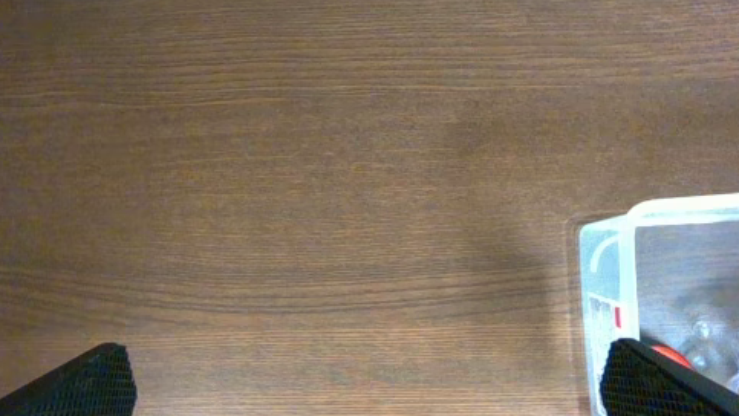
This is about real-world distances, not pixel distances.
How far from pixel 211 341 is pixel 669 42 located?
16.42 inches

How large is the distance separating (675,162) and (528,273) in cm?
13.9

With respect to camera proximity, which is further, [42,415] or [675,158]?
[675,158]

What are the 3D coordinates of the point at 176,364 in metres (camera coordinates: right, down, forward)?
(-0.145, 0.117, 0.376)

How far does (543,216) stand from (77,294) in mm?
360

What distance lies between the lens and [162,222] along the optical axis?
383 millimetres

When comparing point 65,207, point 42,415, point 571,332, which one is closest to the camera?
point 42,415

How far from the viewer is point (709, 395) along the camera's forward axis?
0.07 m

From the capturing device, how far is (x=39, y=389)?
74 mm

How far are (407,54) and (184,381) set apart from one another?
0.30 m

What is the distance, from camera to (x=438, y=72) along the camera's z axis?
38.1 cm

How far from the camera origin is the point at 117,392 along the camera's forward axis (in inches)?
3.60

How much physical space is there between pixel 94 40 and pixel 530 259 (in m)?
0.38

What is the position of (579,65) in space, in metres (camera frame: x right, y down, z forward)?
(0.161, -0.110, 0.376)

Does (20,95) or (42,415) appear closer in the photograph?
(42,415)

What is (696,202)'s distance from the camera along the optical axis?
0.26m

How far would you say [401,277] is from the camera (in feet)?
1.22

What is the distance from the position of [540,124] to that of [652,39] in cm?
11.1

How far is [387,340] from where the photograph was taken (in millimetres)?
370

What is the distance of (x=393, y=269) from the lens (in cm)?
37.3

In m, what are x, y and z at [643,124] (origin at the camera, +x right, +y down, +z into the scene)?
(0.208, -0.063, 0.371)

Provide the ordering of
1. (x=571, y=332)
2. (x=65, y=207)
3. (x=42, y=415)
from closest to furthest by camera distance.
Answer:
(x=42, y=415) < (x=571, y=332) < (x=65, y=207)

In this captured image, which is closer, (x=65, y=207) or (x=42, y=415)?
(x=42, y=415)
